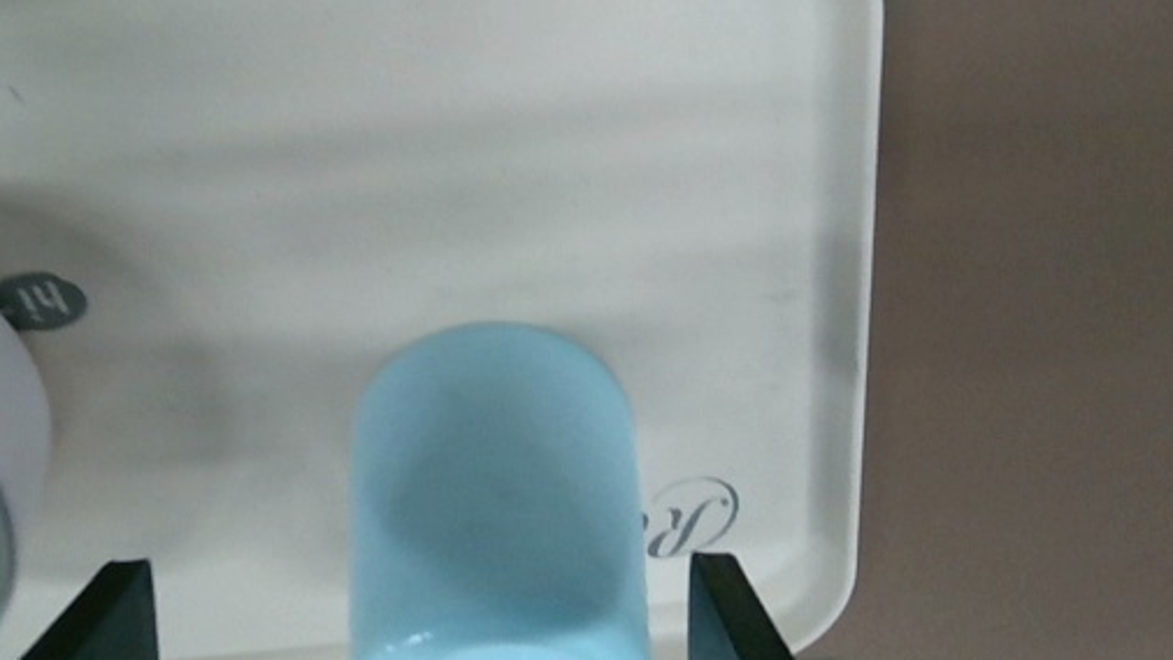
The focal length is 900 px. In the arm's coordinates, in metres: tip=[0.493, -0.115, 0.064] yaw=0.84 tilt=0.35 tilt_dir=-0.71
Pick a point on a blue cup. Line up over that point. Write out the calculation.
Blue cup: pixel (500, 547)
Going straight down, the gripper lands at: (427, 573)
Error right in the image ≈ 0.014 m
Error up in the image ≈ 0.004 m
Image right, in the arm's axes = (cos(yaw), sin(yaw)) = (cos(0.84), sin(0.84)) = (0.667, 0.745)
Image up, in the arm's axes = (-sin(yaw), cos(yaw)) = (-0.745, 0.667)
Move = error right * image right + error up * image up = 0.014 * (0.667, 0.745) + 0.004 * (-0.745, 0.667) = (0.006, 0.013) m
Goal = tip + move = (0.493, -0.115) + (0.006, 0.013) = (0.499, -0.102) m
Distance to move = sqrt(0.006^2 + 0.013^2) = 0.014 m
Lined up before the move (within 0.02 m)? 0.014 < 0.02, so yes
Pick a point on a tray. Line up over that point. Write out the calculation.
Tray: pixel (430, 110)
Going straight down, the gripper lands at: (427, 573)
Error right in the image ≈ 0.001 m
Error up in the image ≈ 0.066 m
Image right, in the arm's axes = (cos(yaw), sin(yaw)) = (cos(0.84), sin(0.84)) = (0.667, 0.745)
Image up, in the arm's axes = (-sin(yaw), cos(yaw)) = (-0.745, 0.667)
Move = error right * image right + error up * image up = 0.001 * (0.667, 0.745) + 0.066 * (-0.745, 0.667) = (-0.049, 0.045) m
Goal = tip + move = (0.493, -0.115) + (-0.049, 0.045) = (0.444, -0.070) m
Distance to move = sqrt((-0.049)^2 + 0.045^2) = 0.067 m
Lined up before the move (within 0.02 m)? 0.067 >= 0.02, so no
